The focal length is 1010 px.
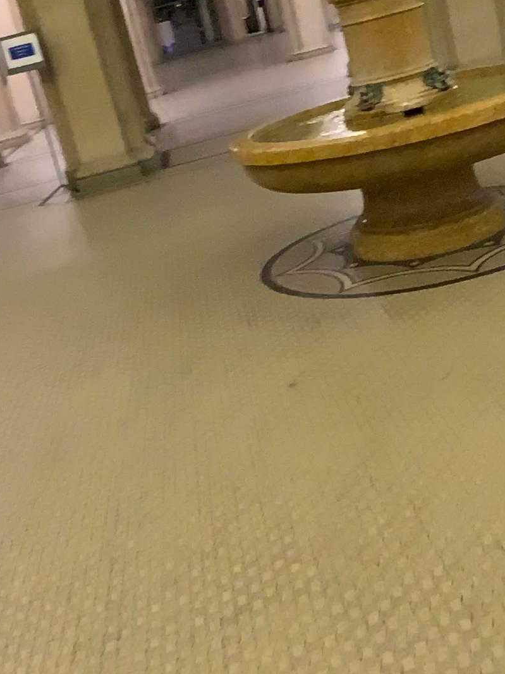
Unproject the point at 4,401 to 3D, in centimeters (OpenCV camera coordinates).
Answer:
(-115, 30, 475)

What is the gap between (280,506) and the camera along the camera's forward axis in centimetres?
319

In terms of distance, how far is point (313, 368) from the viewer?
13.9ft

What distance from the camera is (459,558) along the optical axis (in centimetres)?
267

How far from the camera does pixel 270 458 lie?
3.53m

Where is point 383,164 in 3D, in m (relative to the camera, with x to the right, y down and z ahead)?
(0.62, -0.80, 4.63)

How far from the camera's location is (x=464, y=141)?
4670 mm

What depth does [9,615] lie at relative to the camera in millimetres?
2993

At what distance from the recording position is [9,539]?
3.47m

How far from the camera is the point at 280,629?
8.45 feet

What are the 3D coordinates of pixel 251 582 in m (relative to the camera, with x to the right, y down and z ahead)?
(0.00, 0.66, 2.81)

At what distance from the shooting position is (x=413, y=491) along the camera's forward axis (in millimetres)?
3068
